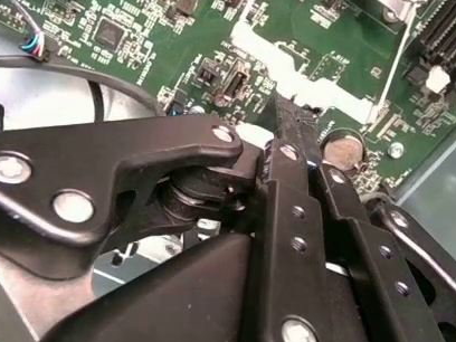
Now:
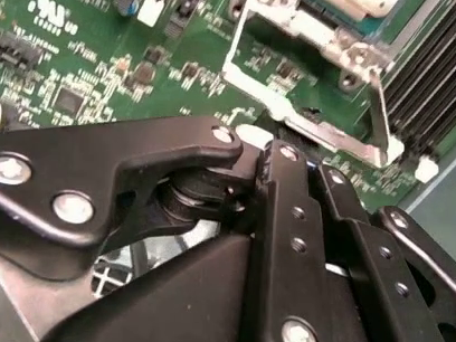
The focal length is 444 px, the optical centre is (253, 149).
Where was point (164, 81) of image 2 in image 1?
[207, 11]
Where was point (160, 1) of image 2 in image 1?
out of view
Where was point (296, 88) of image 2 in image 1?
[339, 20]
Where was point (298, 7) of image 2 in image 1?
out of view
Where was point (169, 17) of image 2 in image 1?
out of view
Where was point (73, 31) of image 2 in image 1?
out of view
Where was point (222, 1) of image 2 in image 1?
out of view
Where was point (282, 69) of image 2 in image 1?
out of view
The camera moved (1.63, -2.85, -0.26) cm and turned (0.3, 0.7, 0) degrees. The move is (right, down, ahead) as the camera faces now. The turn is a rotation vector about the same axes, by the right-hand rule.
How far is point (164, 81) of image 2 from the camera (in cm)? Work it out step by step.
In image 1: (207, 11)
Lens distortion: small
Corrected for the turn = (207, 11) rotated by (-0.3, -0.7, 0) degrees = (202, 13)
Disparity in y = 13 - 81 = -68 px
Pixels from centre = 13 - 149 = -136 px
Depth = (focal length * move down - pixels from centre * move ahead) / disparity = (444 * (-2.85) - (-136) * (-0.26)) / (-68) = (-1265.4 - 35.36) / (-68) = -1300.76 / (-68) = 19.1 cm
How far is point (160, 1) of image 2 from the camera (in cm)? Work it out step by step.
In image 1: out of view, so can't triangulate
Depth by eye ~ 16.1 cm
